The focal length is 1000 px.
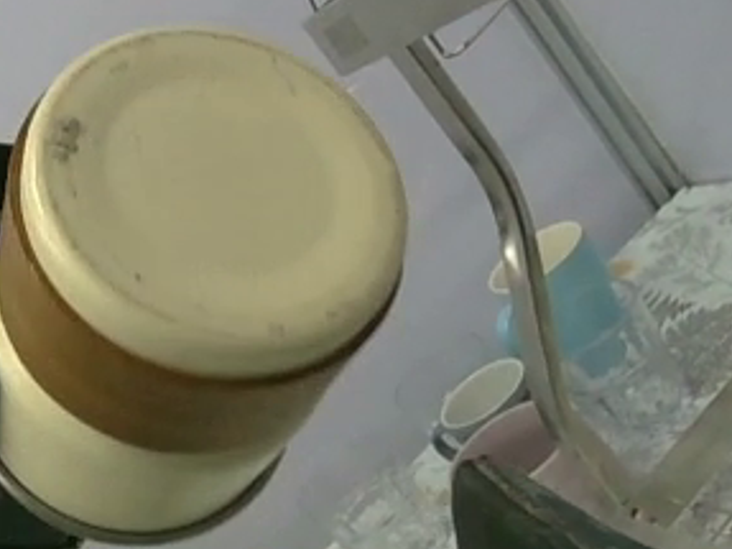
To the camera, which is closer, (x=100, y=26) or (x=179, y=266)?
(x=179, y=266)

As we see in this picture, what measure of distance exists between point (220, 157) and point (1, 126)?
0.69 metres

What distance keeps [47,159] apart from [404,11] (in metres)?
0.27

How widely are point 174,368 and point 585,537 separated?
0.07 metres

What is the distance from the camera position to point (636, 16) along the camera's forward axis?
0.92 meters

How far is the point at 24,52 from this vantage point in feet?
2.62

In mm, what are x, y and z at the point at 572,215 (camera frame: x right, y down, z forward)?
(198, -56, 1021)

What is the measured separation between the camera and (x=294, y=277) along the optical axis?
0.509ft

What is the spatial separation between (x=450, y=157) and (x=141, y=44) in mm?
808

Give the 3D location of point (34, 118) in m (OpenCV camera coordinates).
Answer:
(-0.052, -0.024, 0.152)

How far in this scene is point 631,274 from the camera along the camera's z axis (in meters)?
0.92

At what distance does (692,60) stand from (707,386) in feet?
1.08

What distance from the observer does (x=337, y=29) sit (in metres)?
0.44

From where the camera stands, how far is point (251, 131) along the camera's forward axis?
0.17m

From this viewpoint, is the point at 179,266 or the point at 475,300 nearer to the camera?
the point at 179,266

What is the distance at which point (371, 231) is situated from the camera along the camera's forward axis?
16.4cm

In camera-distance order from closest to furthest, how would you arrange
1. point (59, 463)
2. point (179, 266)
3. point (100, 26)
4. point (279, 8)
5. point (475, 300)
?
point (179, 266), point (59, 463), point (100, 26), point (279, 8), point (475, 300)

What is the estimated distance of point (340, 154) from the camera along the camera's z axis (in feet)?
0.56

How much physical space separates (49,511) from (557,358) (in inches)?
14.55

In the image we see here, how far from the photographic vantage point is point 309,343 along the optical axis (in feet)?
0.50

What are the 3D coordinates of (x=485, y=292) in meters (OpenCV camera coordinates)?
(0.111, 0.018, 0.976)

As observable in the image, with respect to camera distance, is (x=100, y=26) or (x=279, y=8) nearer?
(x=100, y=26)

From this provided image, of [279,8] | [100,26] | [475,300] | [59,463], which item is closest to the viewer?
[59,463]
